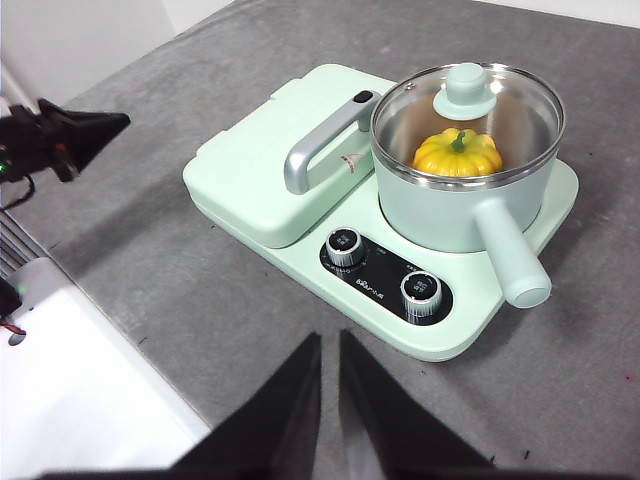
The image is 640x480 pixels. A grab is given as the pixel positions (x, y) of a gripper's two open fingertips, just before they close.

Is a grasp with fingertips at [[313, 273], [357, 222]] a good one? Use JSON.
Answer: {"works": false, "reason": "blocked"}

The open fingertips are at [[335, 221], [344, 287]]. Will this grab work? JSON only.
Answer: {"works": true}

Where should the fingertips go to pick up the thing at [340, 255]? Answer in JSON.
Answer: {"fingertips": [[322, 246], [365, 263]]}

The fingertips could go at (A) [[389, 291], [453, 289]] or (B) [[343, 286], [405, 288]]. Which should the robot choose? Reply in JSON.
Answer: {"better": "A", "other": "finger_hits_object"}

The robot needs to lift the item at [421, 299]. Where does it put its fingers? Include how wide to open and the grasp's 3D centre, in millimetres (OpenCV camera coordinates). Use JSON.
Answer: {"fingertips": [[389, 295], [455, 296]], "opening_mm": 54, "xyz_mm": [79, 48, 377]}

